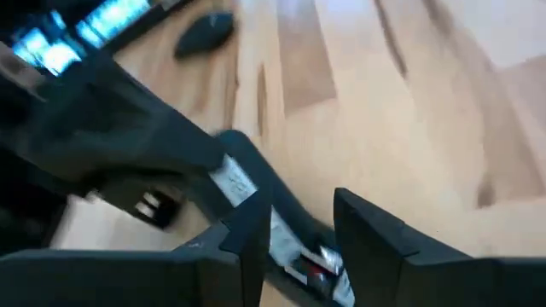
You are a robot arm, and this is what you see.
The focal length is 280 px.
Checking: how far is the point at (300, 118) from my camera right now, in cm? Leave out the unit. 21
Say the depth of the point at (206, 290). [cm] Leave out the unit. 4
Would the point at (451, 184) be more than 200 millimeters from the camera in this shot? No
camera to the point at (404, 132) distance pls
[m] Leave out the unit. 0.16
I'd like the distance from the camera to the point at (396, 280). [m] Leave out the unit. 0.07
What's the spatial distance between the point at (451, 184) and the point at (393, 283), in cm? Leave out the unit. 9
